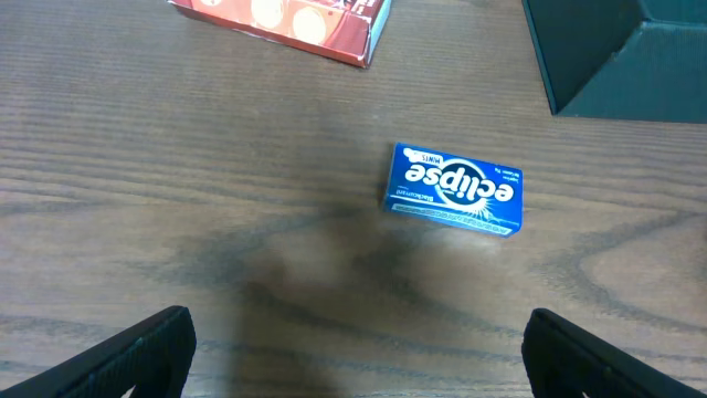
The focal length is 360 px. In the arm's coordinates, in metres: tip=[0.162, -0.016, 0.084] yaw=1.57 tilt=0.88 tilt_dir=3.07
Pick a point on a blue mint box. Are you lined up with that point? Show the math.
Blue mint box: pixel (457, 191)
Where the gripper would land, going straight down: (338, 343)
Offset right in the image ≈ 0.063 m
Offset up in the image ≈ 0.077 m
Image right, in the arm's axes = (cos(yaw), sin(yaw)) = (cos(1.57), sin(1.57)) = (0.001, 1.000)
Image up, in the arm's axes = (-sin(yaw), cos(yaw)) = (-1.000, 0.001)
Move = offset right * image right + offset up * image up = 0.063 * (0.001, 1.000) + 0.077 * (-1.000, 0.001) = (-0.077, 0.063) m
Goal = tip + move = (0.162, -0.016) + (-0.077, 0.063) = (0.085, 0.047) m
Length of the move = sqrt((-0.077)^2 + 0.063^2) = 0.099 m
Lined up (within 0.02 m)? 0.099 >= 0.02, so no
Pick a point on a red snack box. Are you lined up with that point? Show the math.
Red snack box: pixel (333, 28)
Where the gripper would land, going straight down: (338, 343)
Offset right in the image ≈ -0.009 m
Offset up in the image ≈ 0.183 m
Image right, in the arm's axes = (cos(yaw), sin(yaw)) = (cos(1.57), sin(1.57)) = (0.001, 1.000)
Image up, in the arm's axes = (-sin(yaw), cos(yaw)) = (-1.000, 0.001)
Move = offset right * image right + offset up * image up = -0.009 * (0.001, 1.000) + 0.183 * (-1.000, 0.001) = (-0.183, -0.009) m
Goal = tip + move = (0.162, -0.016) + (-0.183, -0.009) = (-0.021, -0.025) m
Length of the move = sqrt((-0.183)^2 + (-0.009)^2) = 0.183 m
Lined up (within 0.02 m)? 0.183 >= 0.02, so no
